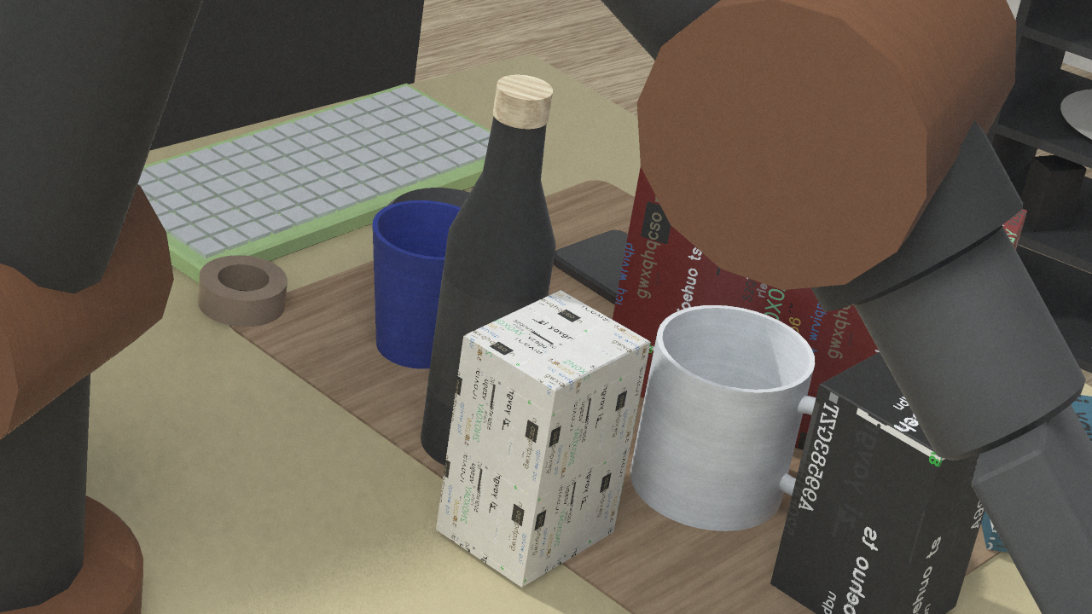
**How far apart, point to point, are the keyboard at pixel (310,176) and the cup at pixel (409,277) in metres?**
0.23 metres.

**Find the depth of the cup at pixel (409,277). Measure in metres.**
1.29 metres.

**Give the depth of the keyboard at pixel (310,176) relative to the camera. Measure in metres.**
1.49 metres.

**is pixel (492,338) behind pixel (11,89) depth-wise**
Yes.

